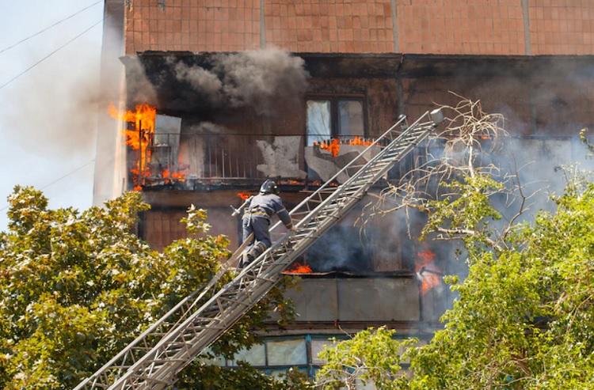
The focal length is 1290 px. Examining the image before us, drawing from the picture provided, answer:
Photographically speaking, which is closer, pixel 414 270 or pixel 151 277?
pixel 151 277

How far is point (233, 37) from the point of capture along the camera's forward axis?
1189 inches

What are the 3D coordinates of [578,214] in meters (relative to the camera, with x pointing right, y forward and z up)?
(4.31, 19.72, -0.30)

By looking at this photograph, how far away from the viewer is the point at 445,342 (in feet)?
64.7

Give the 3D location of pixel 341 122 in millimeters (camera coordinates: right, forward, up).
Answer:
(1083, 31172, 1763)

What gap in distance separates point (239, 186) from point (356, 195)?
7.91 meters

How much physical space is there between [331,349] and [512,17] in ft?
44.1

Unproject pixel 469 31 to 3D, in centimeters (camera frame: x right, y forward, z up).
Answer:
(414, 3098, 394)

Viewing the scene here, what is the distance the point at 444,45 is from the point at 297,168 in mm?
4668

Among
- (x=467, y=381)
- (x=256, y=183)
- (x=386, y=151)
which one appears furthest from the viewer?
(x=256, y=183)

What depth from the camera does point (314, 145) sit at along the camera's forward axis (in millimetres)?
30234

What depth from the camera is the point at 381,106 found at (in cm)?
3123

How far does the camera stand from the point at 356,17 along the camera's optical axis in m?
30.8

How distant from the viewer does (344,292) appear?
28594 millimetres

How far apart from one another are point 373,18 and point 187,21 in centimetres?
444

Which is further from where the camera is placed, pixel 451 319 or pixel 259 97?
pixel 259 97

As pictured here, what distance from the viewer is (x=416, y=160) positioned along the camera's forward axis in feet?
96.8

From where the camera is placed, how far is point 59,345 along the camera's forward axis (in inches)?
793

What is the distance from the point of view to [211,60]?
29859 millimetres

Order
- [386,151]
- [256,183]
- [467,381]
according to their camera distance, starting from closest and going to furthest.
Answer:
[467,381] → [386,151] → [256,183]

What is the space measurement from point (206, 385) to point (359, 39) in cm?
1196

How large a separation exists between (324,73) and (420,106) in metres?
2.47
